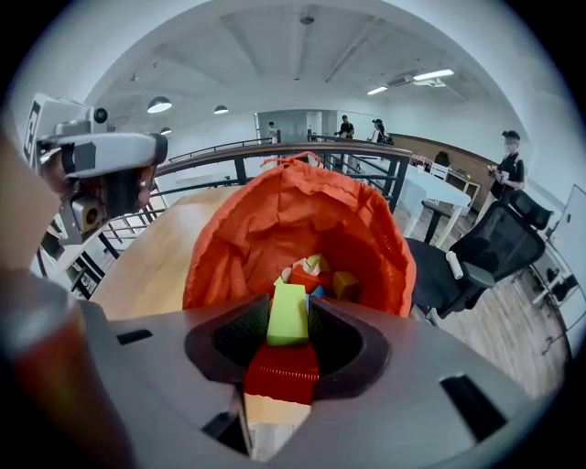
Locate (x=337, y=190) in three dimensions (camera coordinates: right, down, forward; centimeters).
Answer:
(5.4, -4.5, 14.8)

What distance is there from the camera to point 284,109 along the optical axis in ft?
15.379

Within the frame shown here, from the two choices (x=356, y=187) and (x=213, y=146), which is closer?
(x=356, y=187)

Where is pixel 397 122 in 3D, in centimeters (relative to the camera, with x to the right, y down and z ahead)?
(429.7, -428.6, 380.3)

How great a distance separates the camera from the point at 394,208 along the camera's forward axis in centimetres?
108.8

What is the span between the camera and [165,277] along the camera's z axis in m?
0.336

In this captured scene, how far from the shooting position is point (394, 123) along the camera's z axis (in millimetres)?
4005

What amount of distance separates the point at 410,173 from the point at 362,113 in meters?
5.686

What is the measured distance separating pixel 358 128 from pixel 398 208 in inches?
195.37

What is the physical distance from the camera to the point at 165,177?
18.515 ft

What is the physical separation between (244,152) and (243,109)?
235.12 inches

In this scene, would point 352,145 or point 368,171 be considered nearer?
point 352,145

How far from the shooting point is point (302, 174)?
14.8cm

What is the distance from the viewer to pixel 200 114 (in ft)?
13.870

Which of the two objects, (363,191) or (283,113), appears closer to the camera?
(363,191)

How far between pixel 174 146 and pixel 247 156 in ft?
25.894

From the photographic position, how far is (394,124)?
402.3cm
